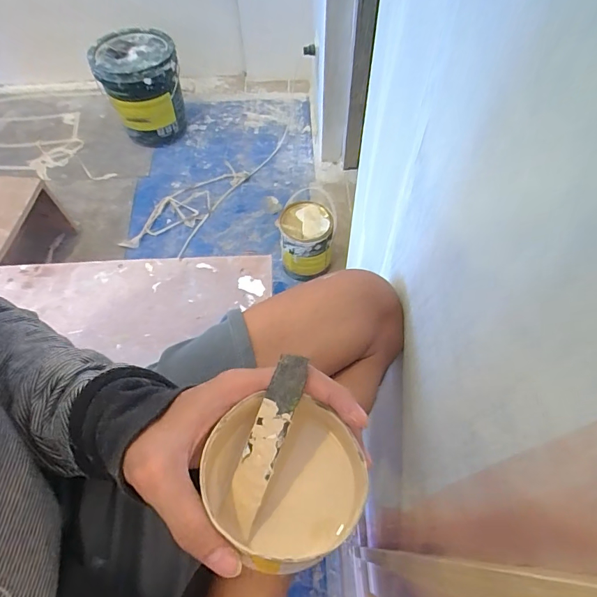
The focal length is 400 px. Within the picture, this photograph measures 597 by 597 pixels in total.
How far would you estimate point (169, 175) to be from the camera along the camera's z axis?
1494 mm

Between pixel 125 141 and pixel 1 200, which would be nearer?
pixel 1 200

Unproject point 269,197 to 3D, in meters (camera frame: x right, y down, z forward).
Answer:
(-0.105, -0.368, 1.460)

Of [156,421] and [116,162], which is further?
[116,162]

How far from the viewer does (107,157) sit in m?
1.539

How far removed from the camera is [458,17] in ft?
1.008

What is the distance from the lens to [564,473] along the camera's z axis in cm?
19.0

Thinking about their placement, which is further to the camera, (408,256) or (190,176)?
(190,176)

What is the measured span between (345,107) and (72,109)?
1.136 metres

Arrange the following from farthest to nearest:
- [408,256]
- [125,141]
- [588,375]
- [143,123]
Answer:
[125,141] > [143,123] > [408,256] > [588,375]

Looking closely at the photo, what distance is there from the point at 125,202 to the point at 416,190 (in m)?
1.291

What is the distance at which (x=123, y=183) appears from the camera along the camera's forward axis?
1472 mm

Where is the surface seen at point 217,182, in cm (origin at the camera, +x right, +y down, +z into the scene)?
(-30.2, -43.1, 149.3)

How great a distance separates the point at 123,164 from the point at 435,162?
4.795ft

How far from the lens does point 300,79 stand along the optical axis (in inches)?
68.25

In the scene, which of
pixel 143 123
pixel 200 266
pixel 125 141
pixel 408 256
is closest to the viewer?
pixel 408 256

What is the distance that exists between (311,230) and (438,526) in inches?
35.38

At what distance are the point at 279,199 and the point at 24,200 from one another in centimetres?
79.8

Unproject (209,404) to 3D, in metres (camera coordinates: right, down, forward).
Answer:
(-0.051, 0.061, 0.232)

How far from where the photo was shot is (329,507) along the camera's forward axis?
217 millimetres

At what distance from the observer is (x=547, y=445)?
0.203 metres

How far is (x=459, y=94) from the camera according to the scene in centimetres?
32.4

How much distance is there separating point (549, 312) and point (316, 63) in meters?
1.647
